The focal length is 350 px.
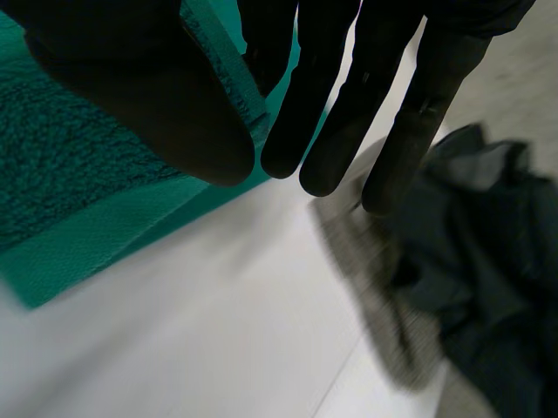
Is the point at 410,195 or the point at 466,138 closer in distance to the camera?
the point at 410,195

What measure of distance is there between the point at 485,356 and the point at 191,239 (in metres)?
0.227

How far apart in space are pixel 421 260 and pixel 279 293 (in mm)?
98

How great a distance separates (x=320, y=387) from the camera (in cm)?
23.0

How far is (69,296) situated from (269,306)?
114 mm

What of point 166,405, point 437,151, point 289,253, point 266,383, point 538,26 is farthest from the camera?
point 538,26

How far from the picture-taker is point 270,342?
21.1 centimetres

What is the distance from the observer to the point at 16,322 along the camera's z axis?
129mm

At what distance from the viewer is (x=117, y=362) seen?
0.150 m

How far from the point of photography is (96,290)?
151mm

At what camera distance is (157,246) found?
176 millimetres

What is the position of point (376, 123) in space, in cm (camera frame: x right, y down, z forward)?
(11.6, -9.6, 39.7)

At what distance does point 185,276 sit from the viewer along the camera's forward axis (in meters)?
0.183

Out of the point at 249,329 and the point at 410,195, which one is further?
the point at 410,195

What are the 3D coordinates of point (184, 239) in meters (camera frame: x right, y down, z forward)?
(-0.050, 0.018, 0.188)

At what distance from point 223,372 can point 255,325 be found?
3.2 cm

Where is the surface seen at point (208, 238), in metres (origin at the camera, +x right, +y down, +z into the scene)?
(-0.039, 0.019, 0.199)

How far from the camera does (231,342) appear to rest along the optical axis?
0.192 meters

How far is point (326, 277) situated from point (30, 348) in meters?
0.188

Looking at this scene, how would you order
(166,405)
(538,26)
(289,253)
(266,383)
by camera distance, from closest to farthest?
(166,405), (266,383), (289,253), (538,26)

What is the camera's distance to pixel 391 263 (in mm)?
267

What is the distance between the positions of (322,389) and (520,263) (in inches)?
5.95

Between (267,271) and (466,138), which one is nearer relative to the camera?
(267,271)
